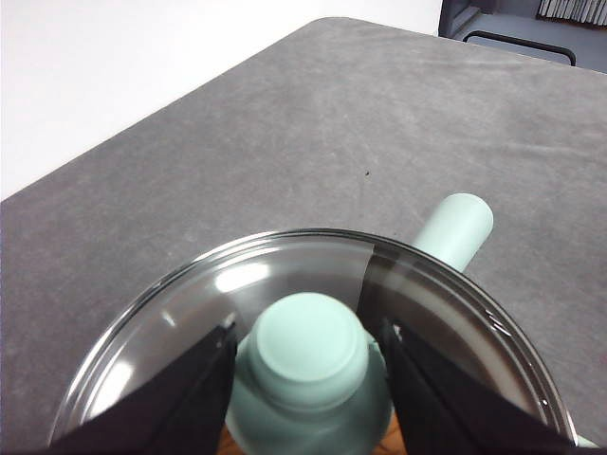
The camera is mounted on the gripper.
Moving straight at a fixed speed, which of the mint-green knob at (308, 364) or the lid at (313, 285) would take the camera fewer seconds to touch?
The mint-green knob
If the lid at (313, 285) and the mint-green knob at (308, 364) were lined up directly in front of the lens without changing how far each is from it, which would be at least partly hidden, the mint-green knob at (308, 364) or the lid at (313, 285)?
The lid
